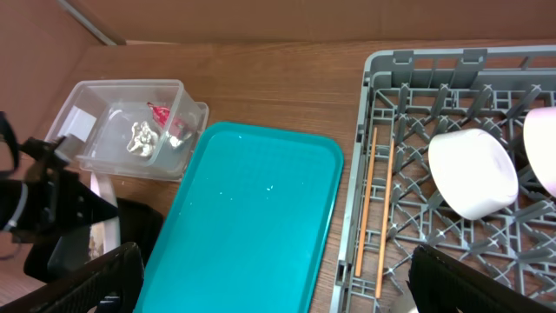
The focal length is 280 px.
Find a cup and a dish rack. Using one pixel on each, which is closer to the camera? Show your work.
Cup: pixel (470, 162), depth ≈ 32.8 cm
Dish rack: pixel (418, 77), depth ≈ 47.0 cm
Depths: 32.8 < 47.0
Closer: cup
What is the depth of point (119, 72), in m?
0.813
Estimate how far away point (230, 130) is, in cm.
59.2
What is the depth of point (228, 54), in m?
0.702
